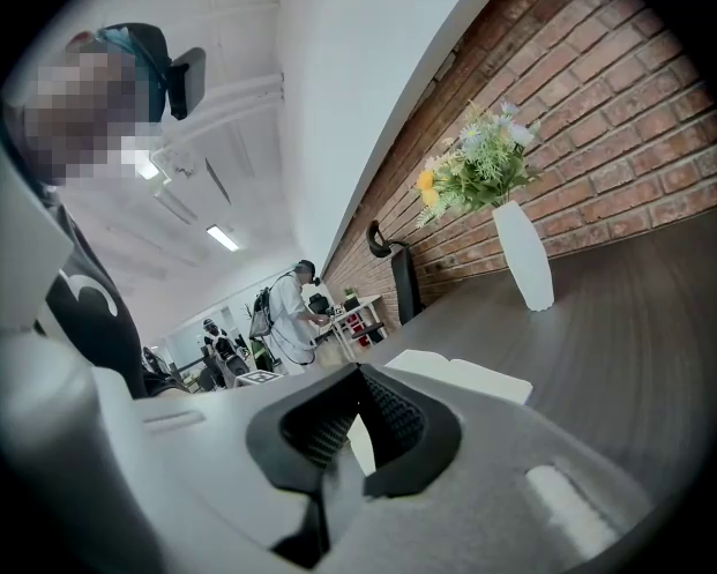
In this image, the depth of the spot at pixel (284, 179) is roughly 238.1 cm.
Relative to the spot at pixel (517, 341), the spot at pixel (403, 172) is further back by 47.7 cm.
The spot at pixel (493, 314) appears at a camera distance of 33.2 cm.
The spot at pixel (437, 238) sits 73.6 cm from the camera.
